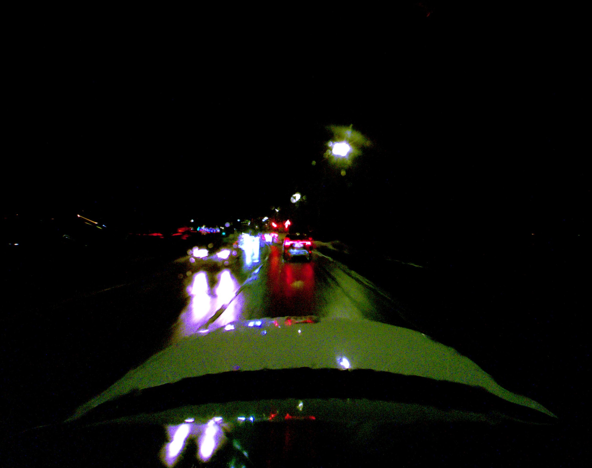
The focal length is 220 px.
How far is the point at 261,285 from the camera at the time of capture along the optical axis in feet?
22.0

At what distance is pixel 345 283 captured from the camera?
22.1 feet

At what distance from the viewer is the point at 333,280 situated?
727cm

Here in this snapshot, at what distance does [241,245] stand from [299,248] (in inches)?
134

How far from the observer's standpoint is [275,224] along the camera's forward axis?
32440mm

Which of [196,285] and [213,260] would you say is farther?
[213,260]

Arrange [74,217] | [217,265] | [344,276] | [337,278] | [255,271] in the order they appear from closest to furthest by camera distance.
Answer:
[337,278] → [344,276] → [255,271] → [217,265] → [74,217]

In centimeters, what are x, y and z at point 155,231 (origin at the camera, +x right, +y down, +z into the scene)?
(-1284, -7, 1966)

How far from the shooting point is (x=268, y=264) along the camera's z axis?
11.1m

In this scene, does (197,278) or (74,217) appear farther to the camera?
(74,217)

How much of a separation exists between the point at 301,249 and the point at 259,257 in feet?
12.9

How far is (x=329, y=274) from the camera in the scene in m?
8.34

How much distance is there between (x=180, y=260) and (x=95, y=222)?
8689 millimetres

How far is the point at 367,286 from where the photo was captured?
21.3 feet

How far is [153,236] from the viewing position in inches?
758

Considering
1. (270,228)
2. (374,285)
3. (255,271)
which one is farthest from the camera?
(270,228)

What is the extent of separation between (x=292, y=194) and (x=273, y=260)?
89.6 ft

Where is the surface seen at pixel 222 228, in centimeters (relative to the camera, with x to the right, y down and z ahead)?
(-832, -40, 2374)

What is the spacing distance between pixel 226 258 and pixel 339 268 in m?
5.84

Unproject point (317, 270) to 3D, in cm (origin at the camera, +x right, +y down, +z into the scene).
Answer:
(72, 154, 905)

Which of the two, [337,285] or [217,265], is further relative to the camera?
[217,265]

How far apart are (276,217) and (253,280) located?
173 ft

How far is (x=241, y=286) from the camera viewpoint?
6.60 metres
